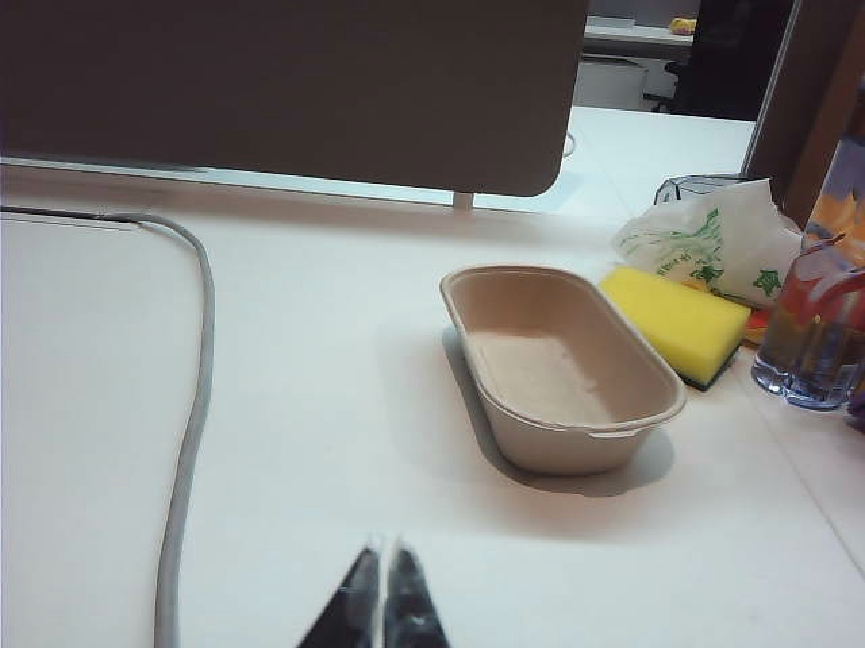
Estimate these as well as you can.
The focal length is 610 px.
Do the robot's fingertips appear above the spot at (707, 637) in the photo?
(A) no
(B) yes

B

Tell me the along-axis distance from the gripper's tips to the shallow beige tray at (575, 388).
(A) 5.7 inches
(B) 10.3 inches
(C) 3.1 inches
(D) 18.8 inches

B

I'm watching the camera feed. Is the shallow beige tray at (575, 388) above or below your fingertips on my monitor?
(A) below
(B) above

B

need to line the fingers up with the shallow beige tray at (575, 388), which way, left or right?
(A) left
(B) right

B

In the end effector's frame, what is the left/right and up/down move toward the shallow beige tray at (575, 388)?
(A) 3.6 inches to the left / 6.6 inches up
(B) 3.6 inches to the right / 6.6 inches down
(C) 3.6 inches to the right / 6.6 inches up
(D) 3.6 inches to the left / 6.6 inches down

B

